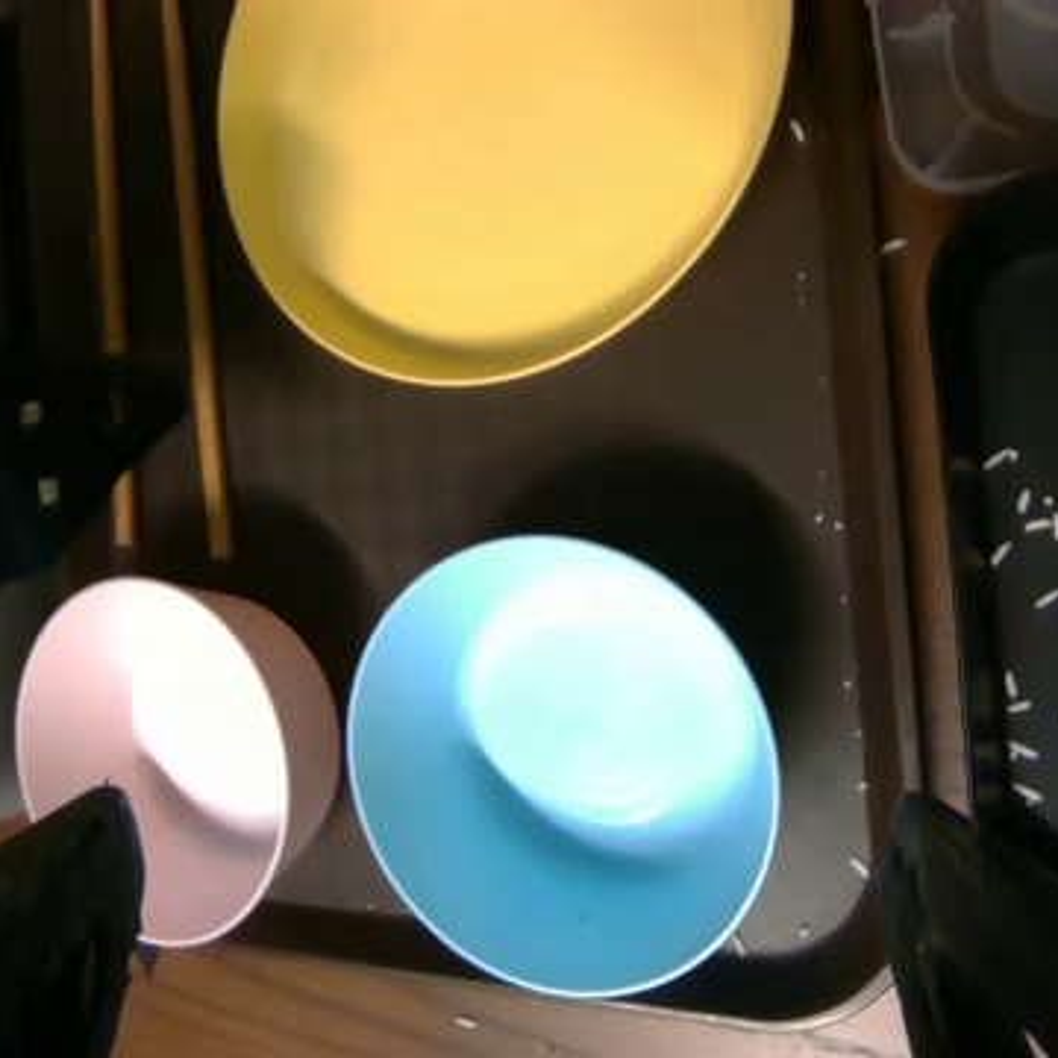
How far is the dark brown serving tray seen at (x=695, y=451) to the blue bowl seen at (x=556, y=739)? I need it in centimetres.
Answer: Looks like 9.4 centimetres.
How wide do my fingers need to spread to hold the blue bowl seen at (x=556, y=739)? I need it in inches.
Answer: Somewhere near 4.7 inches.
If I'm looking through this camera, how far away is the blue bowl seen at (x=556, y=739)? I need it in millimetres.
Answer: Approximately 285 millimetres.
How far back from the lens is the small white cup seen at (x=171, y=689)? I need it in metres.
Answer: The depth is 0.350 metres.
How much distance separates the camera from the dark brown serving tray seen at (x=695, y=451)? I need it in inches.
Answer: About 10.8 inches.
